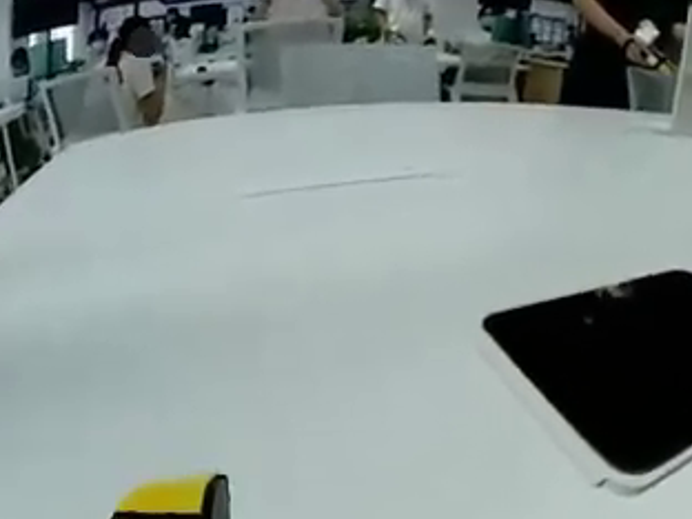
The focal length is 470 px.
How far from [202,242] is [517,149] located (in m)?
0.59

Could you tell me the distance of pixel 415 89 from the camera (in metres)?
1.31

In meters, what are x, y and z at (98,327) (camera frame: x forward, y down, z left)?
(0.397, 0.054, 0.239)

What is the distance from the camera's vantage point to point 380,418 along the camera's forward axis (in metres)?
0.27

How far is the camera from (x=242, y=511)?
22.1 centimetres

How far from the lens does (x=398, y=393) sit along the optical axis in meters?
0.29

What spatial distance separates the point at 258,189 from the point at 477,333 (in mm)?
445

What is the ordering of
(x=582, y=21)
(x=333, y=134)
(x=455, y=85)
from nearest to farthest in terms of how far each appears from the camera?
1. (x=333, y=134)
2. (x=582, y=21)
3. (x=455, y=85)

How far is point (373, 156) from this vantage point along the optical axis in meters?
0.79

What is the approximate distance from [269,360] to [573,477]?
21.6 cm

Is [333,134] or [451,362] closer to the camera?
[451,362]

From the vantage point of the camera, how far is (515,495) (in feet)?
0.68

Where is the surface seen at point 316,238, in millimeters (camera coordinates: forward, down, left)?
(512, -23, 33)

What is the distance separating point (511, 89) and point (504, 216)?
10.952 feet

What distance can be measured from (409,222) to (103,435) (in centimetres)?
38.2

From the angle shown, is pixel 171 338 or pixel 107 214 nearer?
pixel 171 338

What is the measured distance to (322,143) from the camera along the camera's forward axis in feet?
2.96

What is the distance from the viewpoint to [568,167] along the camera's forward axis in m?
0.72

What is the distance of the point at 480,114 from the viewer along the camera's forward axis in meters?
1.14

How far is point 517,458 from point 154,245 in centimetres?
47.6

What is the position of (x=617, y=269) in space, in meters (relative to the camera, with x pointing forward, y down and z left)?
(0.398, 0.006, -0.258)

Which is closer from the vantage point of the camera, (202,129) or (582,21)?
(202,129)

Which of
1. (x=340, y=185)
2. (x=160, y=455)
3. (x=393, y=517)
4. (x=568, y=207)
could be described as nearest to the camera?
(x=393, y=517)
